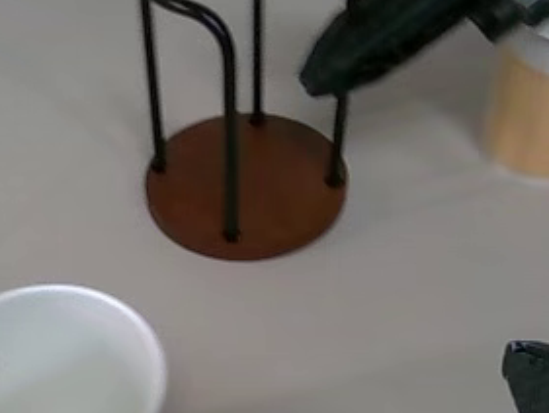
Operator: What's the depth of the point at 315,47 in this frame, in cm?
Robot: 36 centimeters
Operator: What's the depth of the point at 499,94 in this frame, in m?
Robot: 0.40 meters
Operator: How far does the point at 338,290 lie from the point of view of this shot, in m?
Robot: 0.36 meters
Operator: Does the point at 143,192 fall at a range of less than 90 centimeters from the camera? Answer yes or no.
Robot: yes
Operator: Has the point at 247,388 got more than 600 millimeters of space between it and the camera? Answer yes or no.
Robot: no
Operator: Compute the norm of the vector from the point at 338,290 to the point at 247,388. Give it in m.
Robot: 0.07 meters
